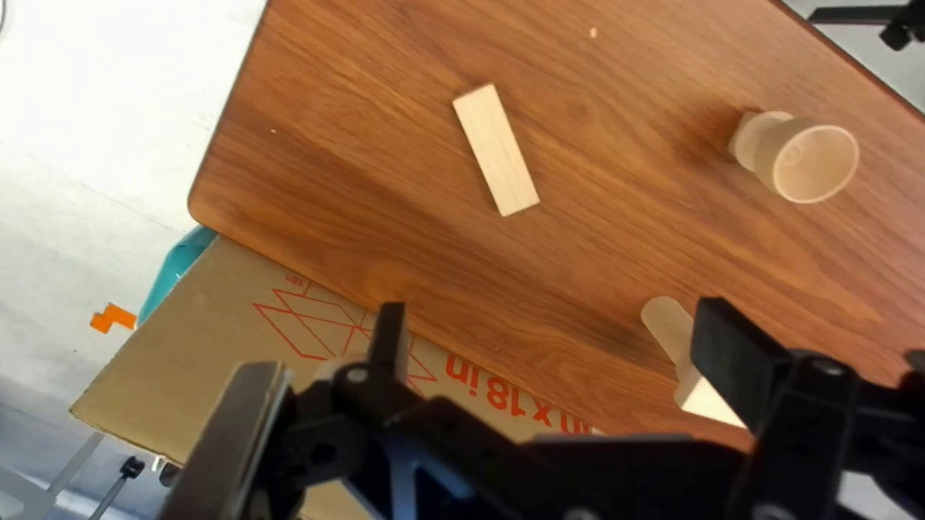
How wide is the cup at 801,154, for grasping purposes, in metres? 0.045
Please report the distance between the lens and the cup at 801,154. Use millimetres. 308
